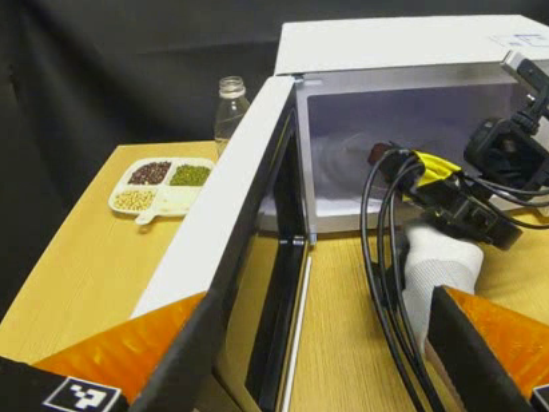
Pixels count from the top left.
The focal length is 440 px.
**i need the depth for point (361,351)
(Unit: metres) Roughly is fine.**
0.38 m

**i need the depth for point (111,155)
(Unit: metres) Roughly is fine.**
0.76 m

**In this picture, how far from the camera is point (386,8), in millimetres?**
707 mm

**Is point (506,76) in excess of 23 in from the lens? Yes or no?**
No

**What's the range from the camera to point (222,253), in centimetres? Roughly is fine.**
18 cm

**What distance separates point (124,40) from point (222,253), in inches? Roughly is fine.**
27 in

